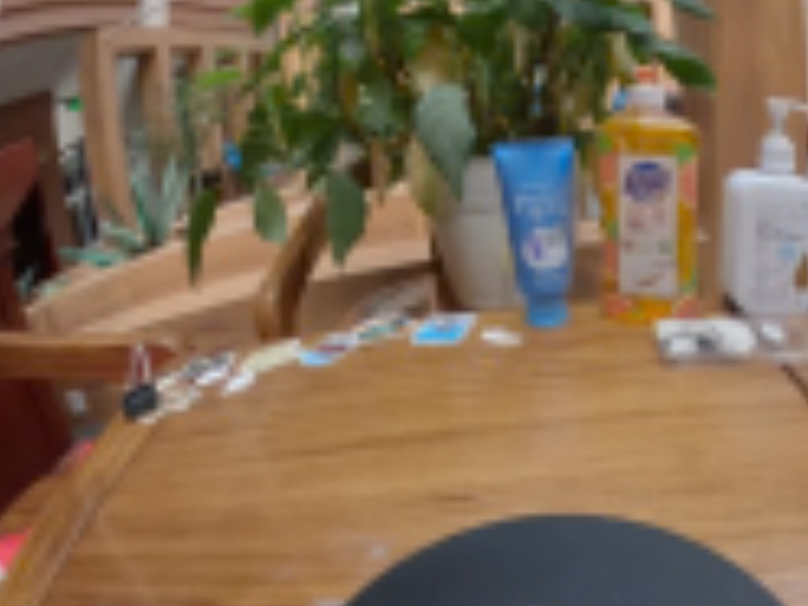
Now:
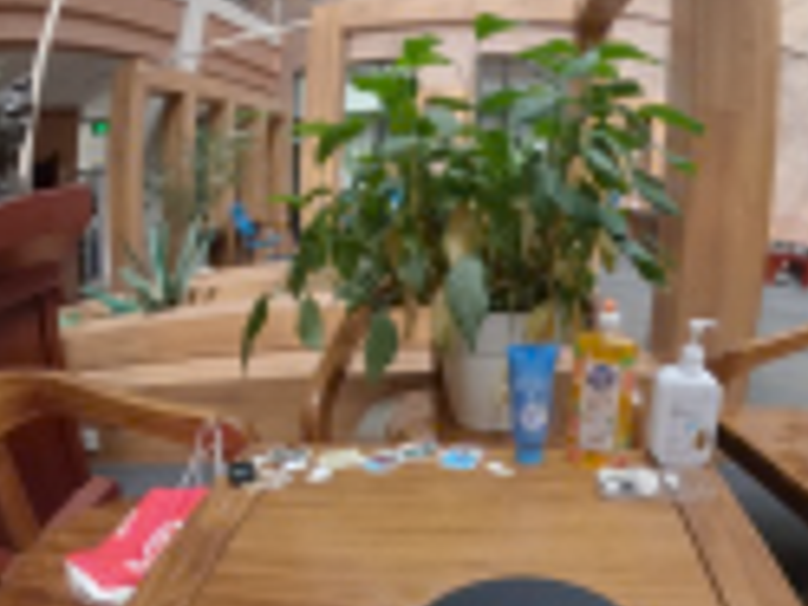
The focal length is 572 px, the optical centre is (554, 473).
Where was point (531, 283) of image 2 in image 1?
[533, 118]
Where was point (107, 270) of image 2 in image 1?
[102, 232]
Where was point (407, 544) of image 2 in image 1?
[341, 473]
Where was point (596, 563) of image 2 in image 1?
[676, 478]
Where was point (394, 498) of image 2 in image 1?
[334, 400]
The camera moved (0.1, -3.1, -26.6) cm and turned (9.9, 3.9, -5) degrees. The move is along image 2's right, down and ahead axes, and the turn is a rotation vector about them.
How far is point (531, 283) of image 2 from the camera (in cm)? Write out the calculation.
In image 1: (533, 118)
Lens distortion: too large to triangulate
Estimated depth: about 112.2 cm
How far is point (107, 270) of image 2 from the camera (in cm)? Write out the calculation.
In image 1: (102, 232)
Lens distortion: too large to triangulate
Estimated depth: about 427.3 cm
